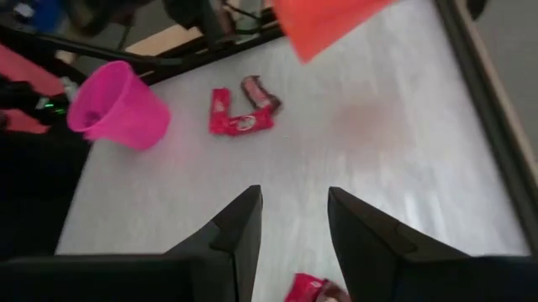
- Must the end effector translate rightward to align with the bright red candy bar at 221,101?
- no
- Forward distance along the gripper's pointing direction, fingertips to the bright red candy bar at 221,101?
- 38.3 cm
